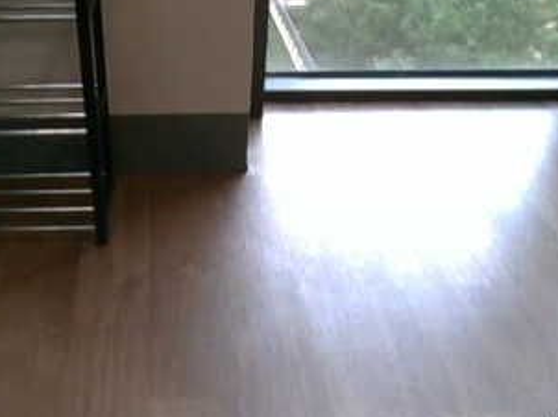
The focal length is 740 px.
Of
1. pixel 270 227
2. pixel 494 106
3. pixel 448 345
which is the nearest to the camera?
pixel 448 345

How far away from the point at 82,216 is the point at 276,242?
0.307 meters

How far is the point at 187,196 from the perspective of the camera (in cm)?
121.6

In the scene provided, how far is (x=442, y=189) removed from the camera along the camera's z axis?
130.2 centimetres

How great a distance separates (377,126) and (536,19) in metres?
0.488

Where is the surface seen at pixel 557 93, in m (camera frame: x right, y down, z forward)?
(0.595, -0.247, 1.694)

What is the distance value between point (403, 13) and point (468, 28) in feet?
0.497

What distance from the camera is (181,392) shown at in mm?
830

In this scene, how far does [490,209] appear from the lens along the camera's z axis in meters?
1.252

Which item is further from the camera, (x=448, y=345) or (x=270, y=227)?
(x=270, y=227)

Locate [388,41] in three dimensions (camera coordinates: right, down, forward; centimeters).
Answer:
(23.6, -36.6, 169.2)

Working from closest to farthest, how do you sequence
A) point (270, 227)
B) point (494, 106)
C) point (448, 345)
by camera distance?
1. point (448, 345)
2. point (270, 227)
3. point (494, 106)

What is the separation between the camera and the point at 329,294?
1.015 metres

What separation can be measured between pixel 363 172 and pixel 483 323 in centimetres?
42.6

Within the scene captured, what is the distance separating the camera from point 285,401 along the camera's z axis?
0.833 metres

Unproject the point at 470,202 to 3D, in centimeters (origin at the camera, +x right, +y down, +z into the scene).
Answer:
(31.3, -0.8, 127.2)

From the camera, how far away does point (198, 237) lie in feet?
3.653

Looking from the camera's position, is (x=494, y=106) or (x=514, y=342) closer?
(x=514, y=342)

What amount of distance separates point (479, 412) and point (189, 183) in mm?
618

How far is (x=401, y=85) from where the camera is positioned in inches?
65.32

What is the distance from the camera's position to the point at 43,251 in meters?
1.044

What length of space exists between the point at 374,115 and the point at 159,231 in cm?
61.8

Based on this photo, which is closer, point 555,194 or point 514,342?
point 514,342
